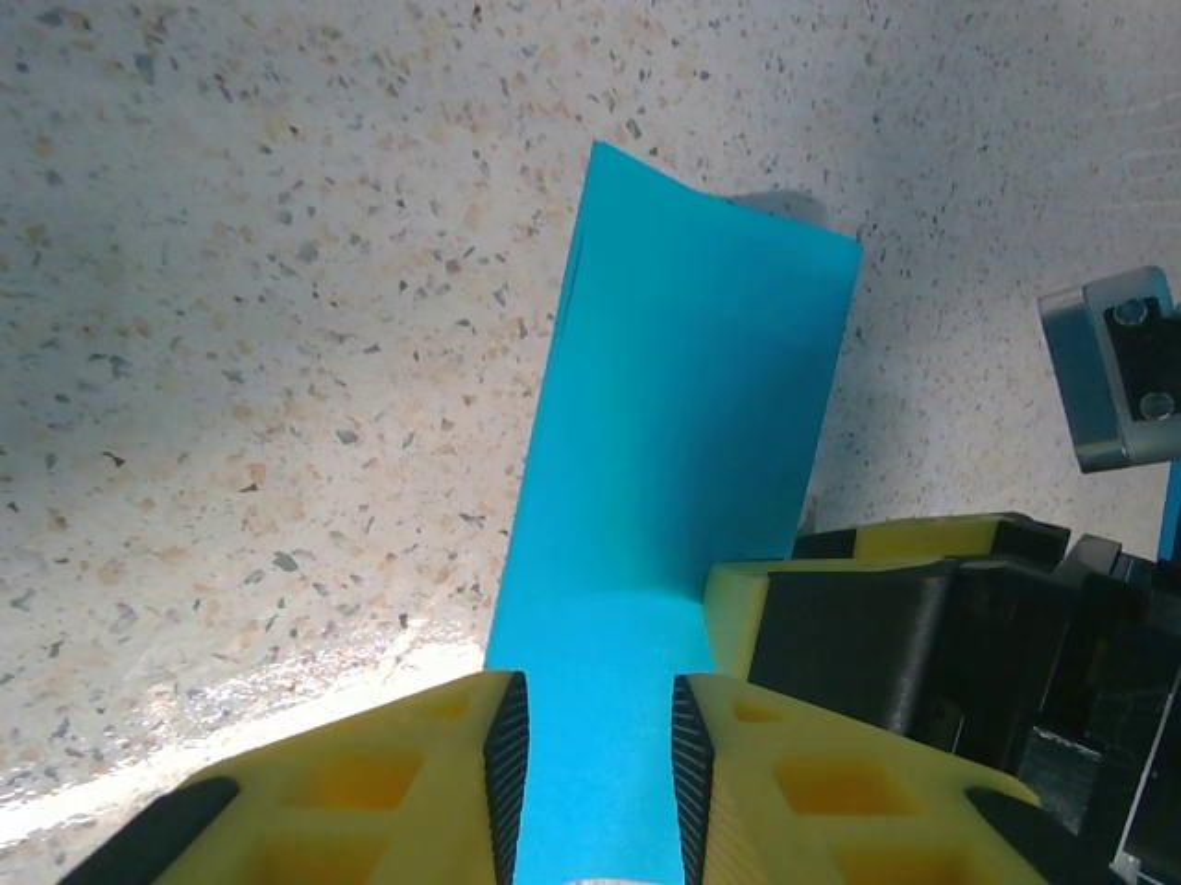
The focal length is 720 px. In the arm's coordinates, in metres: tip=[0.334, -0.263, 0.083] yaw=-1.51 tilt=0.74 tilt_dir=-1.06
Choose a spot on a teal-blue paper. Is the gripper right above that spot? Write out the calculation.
Teal-blue paper: pixel (703, 308)
Spot straight below the gripper: (379, 560)
Gap right in the image ≈ 0.091 m
Gap up in the image ≈ 0.052 m
Image right, in the arm's axes = (cos(yaw), sin(yaw)) = (cos(-1.51), sin(-1.51)) = (0.061, -0.998)
Image up, in the arm's axes = (-sin(yaw), cos(yaw)) = (0.998, 0.061)
Move = gap right × image right + gap up × image up = 0.091 × (0.061, -0.998) + 0.052 × (0.998, 0.061) = (0.057, -0.088) m
New position = tip + move = (0.334, -0.263) + (0.057, -0.088) = (0.391, -0.351) m
Length of the move = √(0.057² + (-0.088)²) = 0.105 m
Lined up (within 0.02 m)? 0.105 ≥ 0.02, so no
